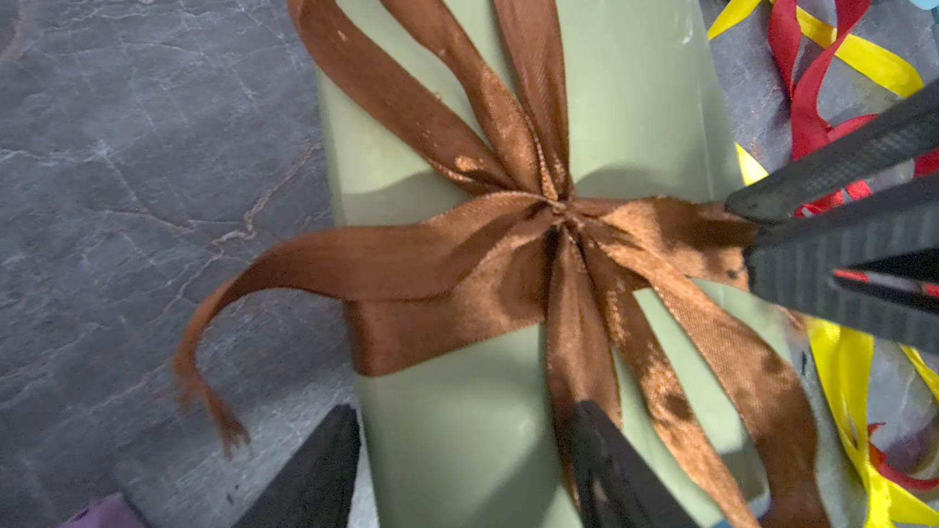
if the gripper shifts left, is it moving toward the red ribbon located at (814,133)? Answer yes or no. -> No.
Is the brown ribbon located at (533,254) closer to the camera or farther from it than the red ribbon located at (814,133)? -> Closer.
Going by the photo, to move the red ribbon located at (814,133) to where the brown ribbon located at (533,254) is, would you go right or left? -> Left.
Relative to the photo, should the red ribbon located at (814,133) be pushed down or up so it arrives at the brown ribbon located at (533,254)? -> Down.
